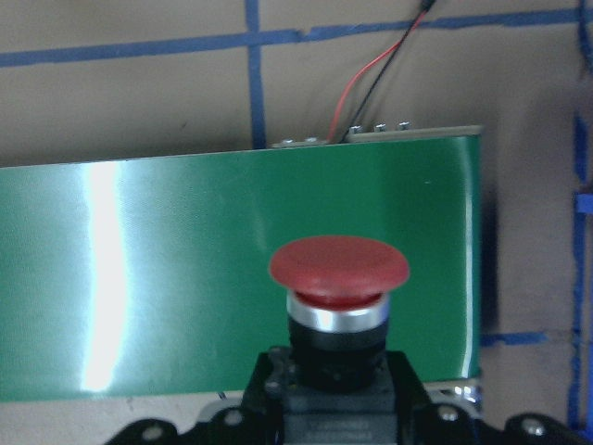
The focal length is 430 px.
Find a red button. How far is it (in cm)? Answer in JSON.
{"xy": [334, 273], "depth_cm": 12.6}
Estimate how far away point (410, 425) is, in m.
0.119
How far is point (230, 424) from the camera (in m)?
0.109
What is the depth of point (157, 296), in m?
0.268
